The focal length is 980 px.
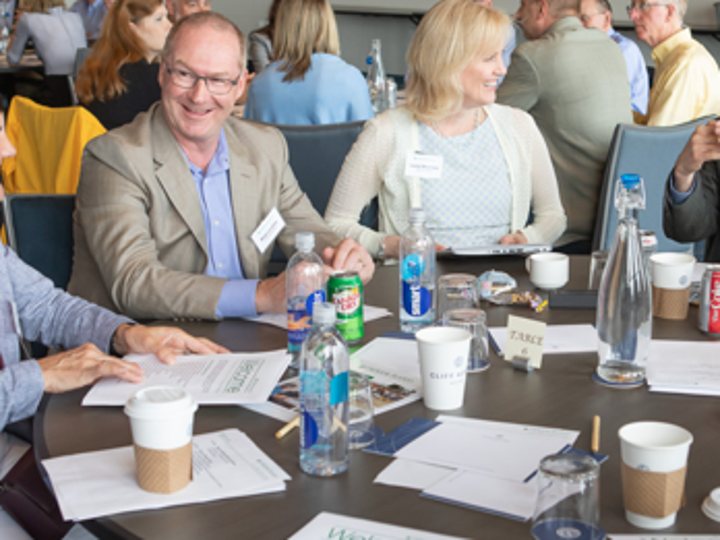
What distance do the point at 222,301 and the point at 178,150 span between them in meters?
0.52

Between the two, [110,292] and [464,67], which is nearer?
[110,292]

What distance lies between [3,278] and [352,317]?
28.8 inches

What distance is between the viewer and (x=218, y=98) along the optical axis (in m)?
2.48

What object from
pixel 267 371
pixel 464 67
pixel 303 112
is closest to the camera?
pixel 267 371

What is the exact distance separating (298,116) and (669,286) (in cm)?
268

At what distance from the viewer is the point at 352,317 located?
1.94 meters

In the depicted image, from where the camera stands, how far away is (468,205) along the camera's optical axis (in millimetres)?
3137

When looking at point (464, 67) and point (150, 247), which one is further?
point (464, 67)

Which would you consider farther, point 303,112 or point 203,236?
point 303,112

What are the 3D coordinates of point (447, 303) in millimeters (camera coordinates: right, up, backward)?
(188, -71, -2092)

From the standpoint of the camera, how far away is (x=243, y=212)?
262cm

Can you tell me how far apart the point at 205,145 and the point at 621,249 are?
47.7 inches

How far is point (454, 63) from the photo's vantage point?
305 centimetres

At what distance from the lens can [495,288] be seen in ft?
7.39

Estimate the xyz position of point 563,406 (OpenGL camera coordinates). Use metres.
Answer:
(0.34, -0.23, -1.60)

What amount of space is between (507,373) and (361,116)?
2945 mm

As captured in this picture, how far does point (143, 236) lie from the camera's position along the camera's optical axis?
2401 millimetres

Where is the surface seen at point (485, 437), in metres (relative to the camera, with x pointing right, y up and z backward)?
(0.19, -0.26, -1.48)

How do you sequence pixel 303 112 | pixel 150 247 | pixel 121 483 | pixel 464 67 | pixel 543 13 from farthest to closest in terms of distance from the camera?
pixel 543 13 → pixel 303 112 → pixel 464 67 → pixel 150 247 → pixel 121 483

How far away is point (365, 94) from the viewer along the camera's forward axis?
4528 mm

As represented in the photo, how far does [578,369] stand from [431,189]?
1415 mm

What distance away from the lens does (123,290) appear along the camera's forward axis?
2.30 m
